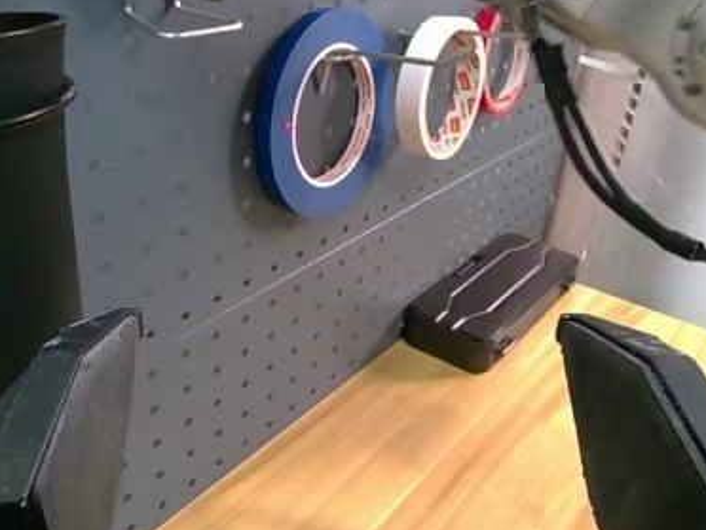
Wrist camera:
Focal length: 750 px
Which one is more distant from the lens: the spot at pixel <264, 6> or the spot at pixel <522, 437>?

spot at pixel <522, 437>

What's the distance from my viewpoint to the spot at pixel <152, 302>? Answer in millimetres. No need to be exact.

368

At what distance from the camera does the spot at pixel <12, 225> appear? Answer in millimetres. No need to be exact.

170

